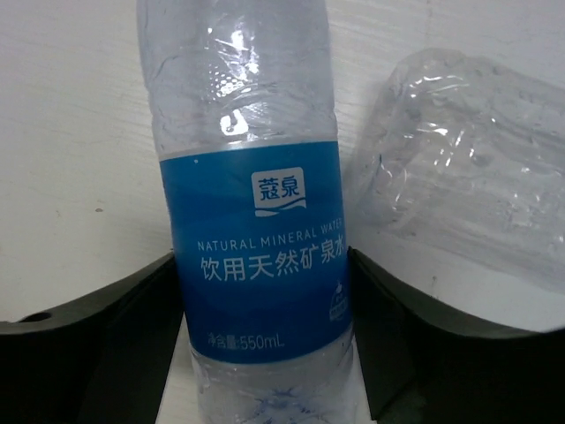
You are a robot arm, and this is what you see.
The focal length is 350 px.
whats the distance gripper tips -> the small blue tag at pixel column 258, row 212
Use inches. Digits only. 2.3
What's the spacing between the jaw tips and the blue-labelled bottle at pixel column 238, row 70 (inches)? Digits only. 3.1
